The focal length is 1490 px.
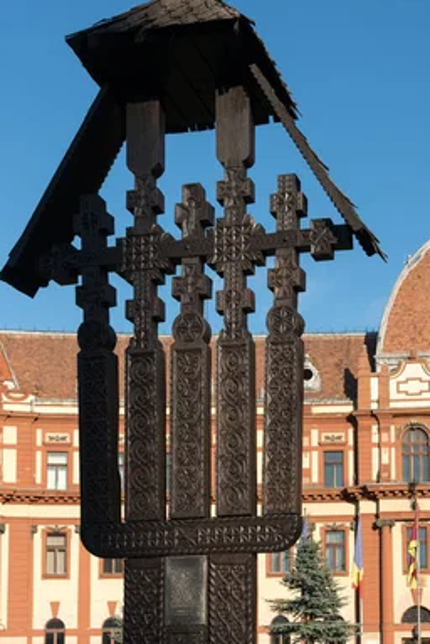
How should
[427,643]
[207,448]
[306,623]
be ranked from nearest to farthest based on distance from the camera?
1. [207,448]
2. [306,623]
3. [427,643]

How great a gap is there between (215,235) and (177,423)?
45.2 inches

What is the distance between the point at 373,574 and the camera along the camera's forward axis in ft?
163

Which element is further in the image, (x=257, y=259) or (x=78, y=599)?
(x=78, y=599)

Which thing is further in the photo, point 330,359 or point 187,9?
point 330,359

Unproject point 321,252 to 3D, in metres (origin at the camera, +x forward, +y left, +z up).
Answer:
(8.78, -0.63, 0.41)

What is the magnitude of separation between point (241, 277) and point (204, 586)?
1.81 metres

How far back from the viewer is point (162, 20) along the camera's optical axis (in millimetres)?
8984

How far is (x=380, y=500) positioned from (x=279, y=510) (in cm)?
4184

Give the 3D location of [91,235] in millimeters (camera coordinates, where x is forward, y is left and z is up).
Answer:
(9373, 773, 542)

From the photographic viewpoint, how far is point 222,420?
347 inches

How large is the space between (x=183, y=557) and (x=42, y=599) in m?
42.9

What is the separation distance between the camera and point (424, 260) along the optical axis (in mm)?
52656

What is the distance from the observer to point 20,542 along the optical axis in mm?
50779

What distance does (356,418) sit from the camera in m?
50.5

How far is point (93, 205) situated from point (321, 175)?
1.50m

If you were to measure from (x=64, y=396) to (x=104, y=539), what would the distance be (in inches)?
1723

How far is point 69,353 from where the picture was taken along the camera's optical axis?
5415 cm

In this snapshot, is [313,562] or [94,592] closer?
[313,562]

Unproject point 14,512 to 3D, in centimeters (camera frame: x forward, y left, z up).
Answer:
(5092, 678, -644)

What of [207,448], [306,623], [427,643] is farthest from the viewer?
[427,643]

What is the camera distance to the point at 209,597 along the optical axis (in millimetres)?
8602

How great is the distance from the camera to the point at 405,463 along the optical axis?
50.0 meters
